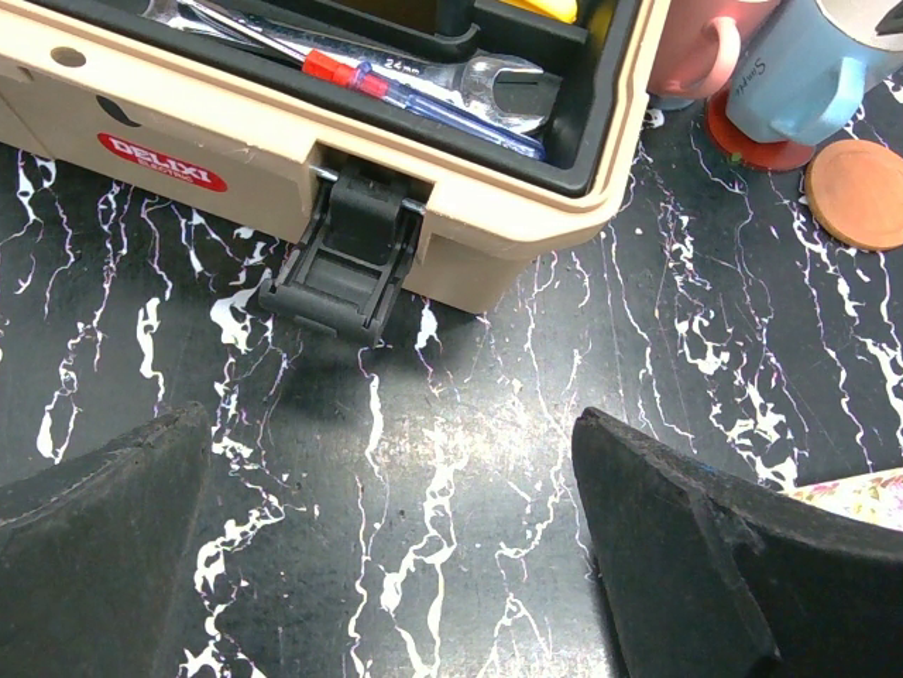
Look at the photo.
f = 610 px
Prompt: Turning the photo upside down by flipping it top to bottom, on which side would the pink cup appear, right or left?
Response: Right

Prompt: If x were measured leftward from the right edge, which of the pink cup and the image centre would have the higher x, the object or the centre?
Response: The centre

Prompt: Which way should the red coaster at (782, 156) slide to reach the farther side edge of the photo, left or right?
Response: Left

